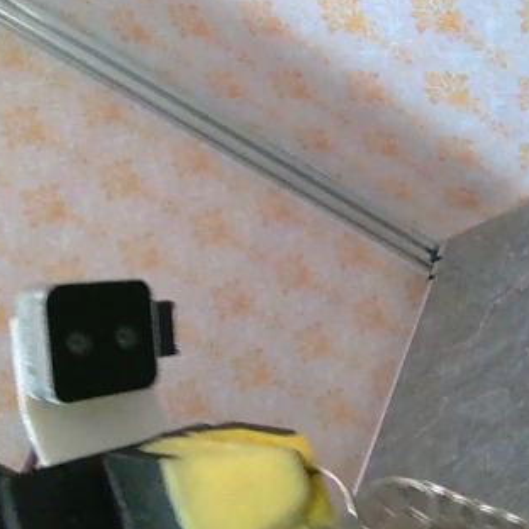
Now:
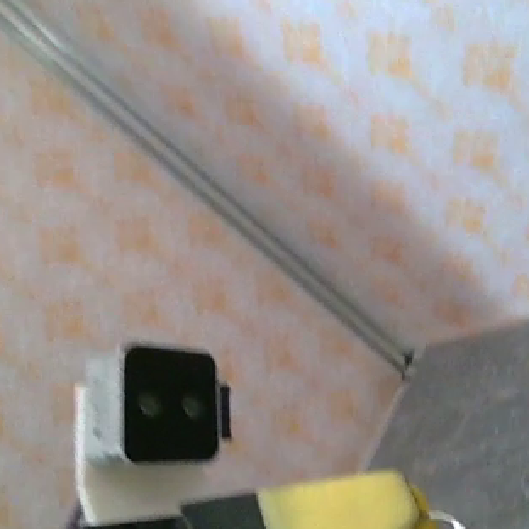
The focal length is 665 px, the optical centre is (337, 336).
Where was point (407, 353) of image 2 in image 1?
[432, 248]
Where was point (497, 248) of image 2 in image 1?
[492, 119]
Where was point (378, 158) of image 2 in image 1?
[341, 44]
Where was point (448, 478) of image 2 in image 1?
[471, 379]
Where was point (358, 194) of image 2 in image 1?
[333, 88]
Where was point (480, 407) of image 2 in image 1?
[500, 298]
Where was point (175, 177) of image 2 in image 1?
[150, 109]
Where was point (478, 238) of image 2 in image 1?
[470, 111]
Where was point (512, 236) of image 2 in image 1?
[505, 102]
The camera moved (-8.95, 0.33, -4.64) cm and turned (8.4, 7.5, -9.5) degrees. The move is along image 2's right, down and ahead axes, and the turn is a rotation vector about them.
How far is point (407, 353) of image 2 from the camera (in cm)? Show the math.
In image 1: (432, 248)
Lens distortion: small
With the camera's turn undone = (432, 248) rotated by (-8.4, -7.5, 9.5) degrees = (349, 356)
Parallax in x = 349 - 407 = -58 px
Pixels from centre = 349 - 337 = 12 px
Depth = (focal length * move right - pixels from centre * move ahead) / parallax = (665 * (-8.95) - 12 * (-4.64)) / (-58) = (-5951.75 - (-55.68)) / (-58) = -5896.07 / (-58) = 101.7 cm
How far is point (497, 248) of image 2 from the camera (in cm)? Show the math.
In image 1: (492, 119)
Lens distortion: small
With the camera's turn undone = (492, 119) rotated by (-8.4, -7.5, 9.5) degrees = (423, 246)
Parallax in x = 423 - 497 = -74 px
Pixels from centre = 423 - 337 = 86 px
Depth = (focal length * move right - pixels from centre * move ahead) / parallax = (665 * (-8.95) - 86 * (-4.64)) / (-74) = (-5951.75 - (-399.04)) / (-74) = -5552.71 / (-74) = 75.0 cm
